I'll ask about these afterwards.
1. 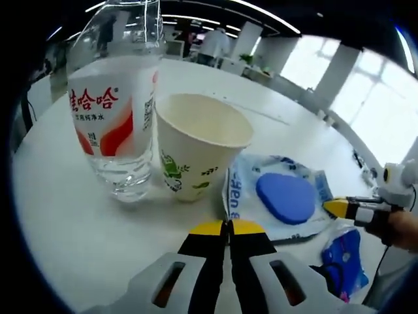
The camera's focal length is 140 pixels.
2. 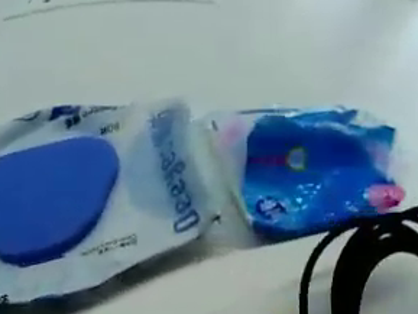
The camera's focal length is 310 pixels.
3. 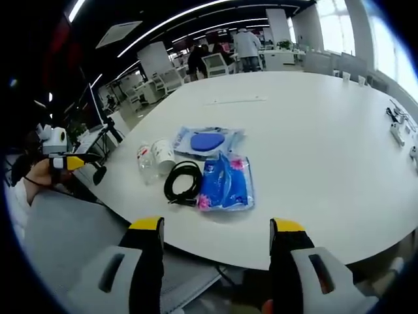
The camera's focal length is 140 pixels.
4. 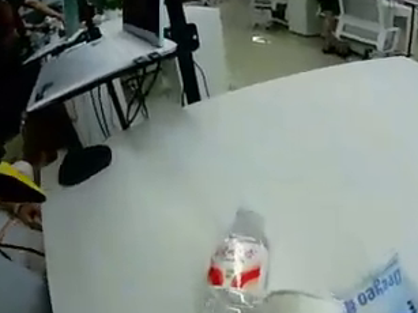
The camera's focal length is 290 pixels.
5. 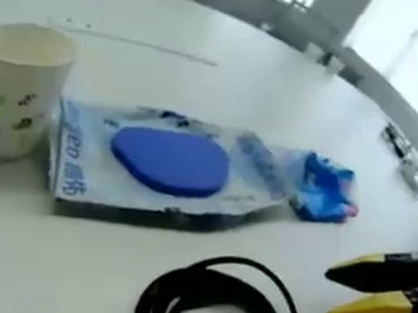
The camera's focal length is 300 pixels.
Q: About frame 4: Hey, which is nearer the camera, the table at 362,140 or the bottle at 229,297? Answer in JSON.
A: {"result": "bottle"}
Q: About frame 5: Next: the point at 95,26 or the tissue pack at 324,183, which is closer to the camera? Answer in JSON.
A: {"result": "tissue pack at 324,183"}
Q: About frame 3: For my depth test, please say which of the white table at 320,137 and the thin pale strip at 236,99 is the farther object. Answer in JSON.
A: {"result": "thin pale strip"}
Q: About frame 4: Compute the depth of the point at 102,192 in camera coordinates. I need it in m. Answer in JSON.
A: {"result_m": 0.409}
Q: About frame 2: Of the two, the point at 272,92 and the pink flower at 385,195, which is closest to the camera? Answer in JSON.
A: {"result": "pink flower at 385,195"}
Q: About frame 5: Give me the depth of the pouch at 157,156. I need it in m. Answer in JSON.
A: {"result_m": 0.241}
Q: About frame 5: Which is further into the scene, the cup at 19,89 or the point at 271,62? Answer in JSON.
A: {"result": "point at 271,62"}
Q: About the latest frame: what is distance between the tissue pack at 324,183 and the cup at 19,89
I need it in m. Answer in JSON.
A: {"result_m": 0.338}
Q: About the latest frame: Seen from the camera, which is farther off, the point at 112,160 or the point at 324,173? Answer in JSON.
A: {"result": "point at 324,173"}
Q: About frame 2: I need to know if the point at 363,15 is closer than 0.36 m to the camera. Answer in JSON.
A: {"result": false}
